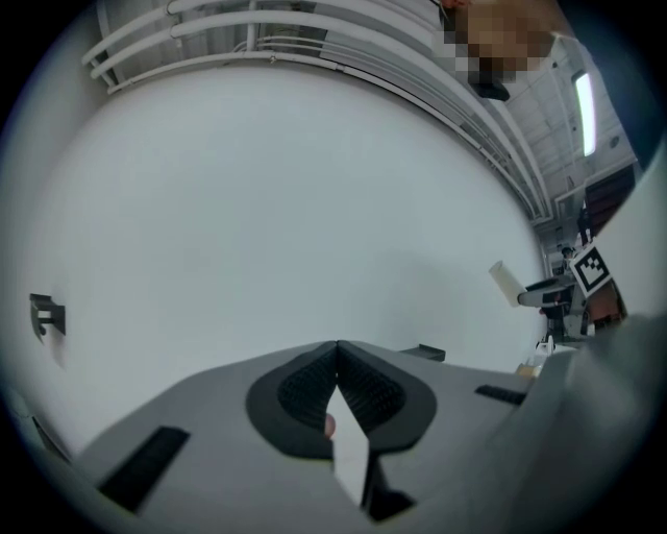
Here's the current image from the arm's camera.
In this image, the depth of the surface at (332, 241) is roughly 357 millimetres.
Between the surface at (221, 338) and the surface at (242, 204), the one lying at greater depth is the surface at (242, 204).
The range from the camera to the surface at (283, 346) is 289 millimetres.
